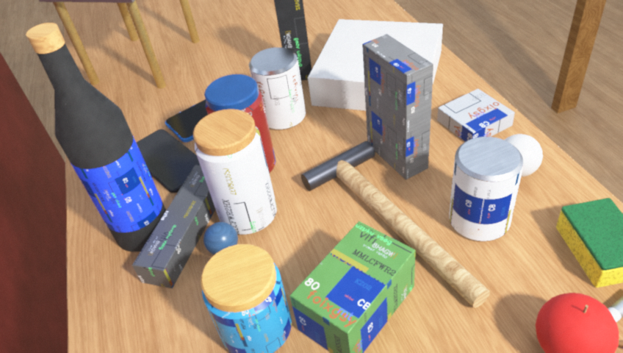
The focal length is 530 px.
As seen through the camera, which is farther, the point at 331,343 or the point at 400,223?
the point at 400,223

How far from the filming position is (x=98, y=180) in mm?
610

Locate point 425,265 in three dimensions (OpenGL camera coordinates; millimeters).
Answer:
(135, -105, -634)

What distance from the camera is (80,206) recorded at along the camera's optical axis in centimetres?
77.7

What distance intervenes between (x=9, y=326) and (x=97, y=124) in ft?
2.596

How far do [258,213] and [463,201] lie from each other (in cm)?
25.2

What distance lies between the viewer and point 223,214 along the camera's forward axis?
677 mm

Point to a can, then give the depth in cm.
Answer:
(484,187), 58.4 cm

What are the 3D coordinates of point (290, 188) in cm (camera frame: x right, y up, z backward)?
(-3.0, -1.7, -75.4)

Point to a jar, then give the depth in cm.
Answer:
(246, 299), 50.2 cm

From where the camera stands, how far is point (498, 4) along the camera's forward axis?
8.647 feet

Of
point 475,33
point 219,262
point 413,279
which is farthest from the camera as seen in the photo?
point 475,33

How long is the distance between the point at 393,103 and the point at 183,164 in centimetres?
33.3

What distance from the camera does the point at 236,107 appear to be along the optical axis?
0.679m

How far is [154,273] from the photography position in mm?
636

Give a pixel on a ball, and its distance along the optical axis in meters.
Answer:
[220,237], 0.651 meters

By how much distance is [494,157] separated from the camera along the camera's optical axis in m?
0.595

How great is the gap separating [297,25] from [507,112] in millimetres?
357

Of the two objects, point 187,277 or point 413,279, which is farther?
point 187,277

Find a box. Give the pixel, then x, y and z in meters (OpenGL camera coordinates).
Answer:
(354, 290), at (0.043, -0.115, -0.538)

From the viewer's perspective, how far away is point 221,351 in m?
0.583
